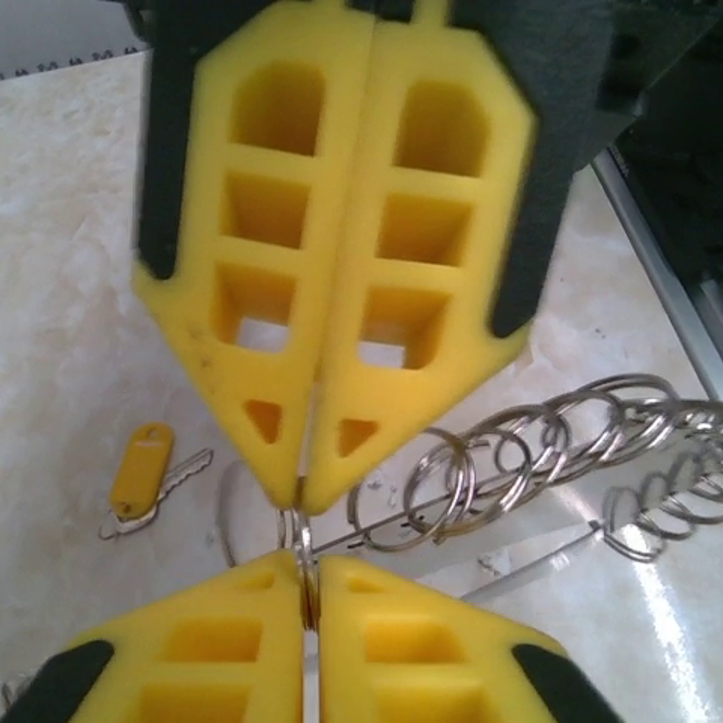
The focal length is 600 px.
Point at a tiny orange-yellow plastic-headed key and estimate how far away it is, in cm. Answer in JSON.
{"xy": [140, 475], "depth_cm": 27.1}
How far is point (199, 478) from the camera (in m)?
0.270
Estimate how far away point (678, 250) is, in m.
0.287
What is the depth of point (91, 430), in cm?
29.6
